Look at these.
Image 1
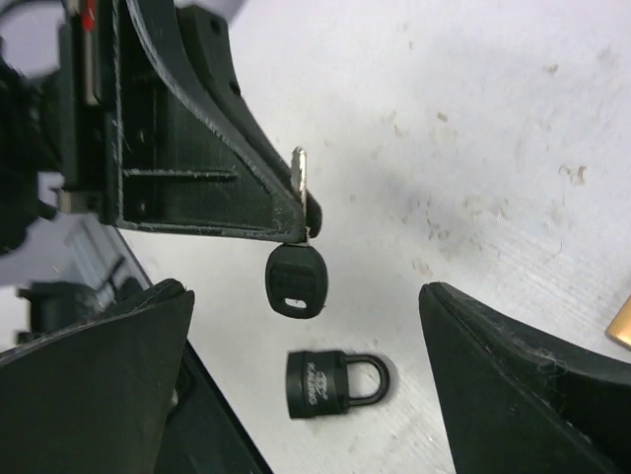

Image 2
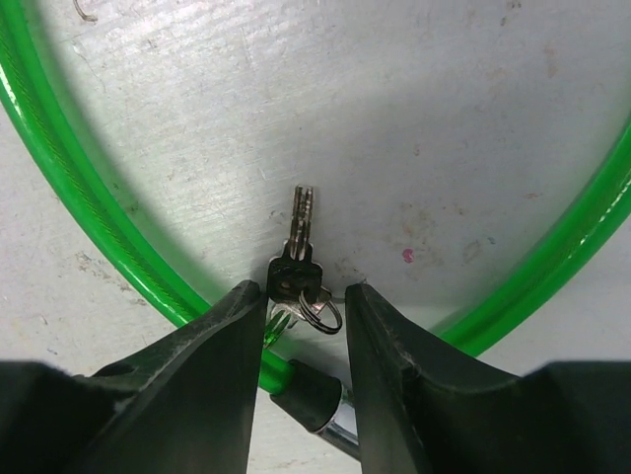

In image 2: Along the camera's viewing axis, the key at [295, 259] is 5.6 inches out.
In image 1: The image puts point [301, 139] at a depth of 19.0 inches.
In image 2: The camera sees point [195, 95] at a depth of 4.8 inches.
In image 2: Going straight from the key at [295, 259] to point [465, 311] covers 2.5 inches.
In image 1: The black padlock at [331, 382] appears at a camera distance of 13.8 inches.
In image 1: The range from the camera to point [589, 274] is 11.6 inches.
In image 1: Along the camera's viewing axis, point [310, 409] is 13.9 inches out.
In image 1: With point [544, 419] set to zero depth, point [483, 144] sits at 11.5 inches.
